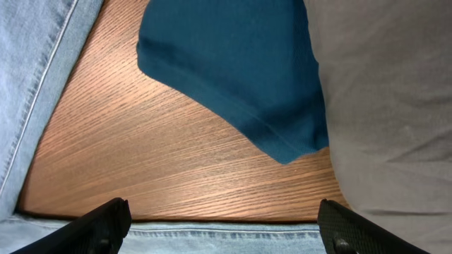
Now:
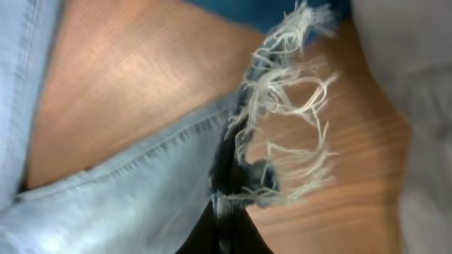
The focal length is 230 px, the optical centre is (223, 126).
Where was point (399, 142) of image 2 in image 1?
hidden
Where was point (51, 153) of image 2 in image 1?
[46, 186]
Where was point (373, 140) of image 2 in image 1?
hidden
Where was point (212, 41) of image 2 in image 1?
[215, 132]
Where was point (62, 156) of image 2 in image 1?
[57, 190]
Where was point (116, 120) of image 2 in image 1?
[117, 172]
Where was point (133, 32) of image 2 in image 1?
[145, 109]
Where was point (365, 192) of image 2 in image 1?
out of view
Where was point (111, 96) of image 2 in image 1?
[115, 152]
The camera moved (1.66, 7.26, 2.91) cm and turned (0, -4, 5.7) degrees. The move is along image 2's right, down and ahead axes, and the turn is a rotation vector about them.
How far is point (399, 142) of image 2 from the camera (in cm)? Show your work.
Match in image 1: hidden, so can't triangulate
Depth ≈ 17.1 cm
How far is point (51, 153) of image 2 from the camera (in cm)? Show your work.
Match in image 1: (46, 186)
Lens distortion: small
Without the rotation = (46, 186) rotated by (0, 4, -5.7) degrees = (77, 199)
Parallax in y = 199 - 153 = 46 px
Pixels from centre = 199 - 126 = 73 px
Depth = (focal length · move down - pixels from centre · move ahead) / parallax = (230 · 7.26 - 73 · 2.91) / 46 = (1669.8 - 212.43) / 46 = 1457.37 / 46 = 31.7 cm
